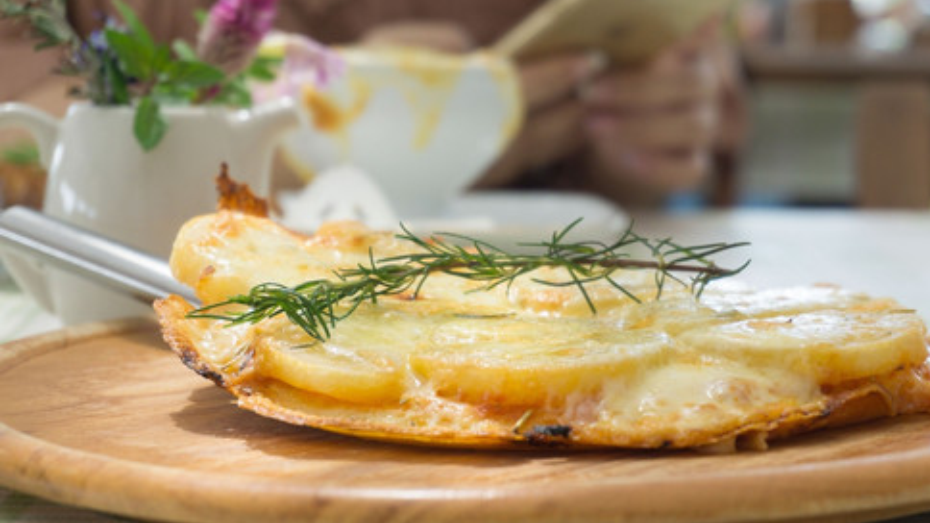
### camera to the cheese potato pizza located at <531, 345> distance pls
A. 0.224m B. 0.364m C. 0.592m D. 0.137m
B

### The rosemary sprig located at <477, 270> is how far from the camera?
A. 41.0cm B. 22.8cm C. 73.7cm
A

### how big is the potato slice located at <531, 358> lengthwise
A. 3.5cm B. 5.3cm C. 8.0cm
B

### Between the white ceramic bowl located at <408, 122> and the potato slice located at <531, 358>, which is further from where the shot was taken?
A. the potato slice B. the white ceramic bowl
B

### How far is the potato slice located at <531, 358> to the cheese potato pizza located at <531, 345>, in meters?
0.010m

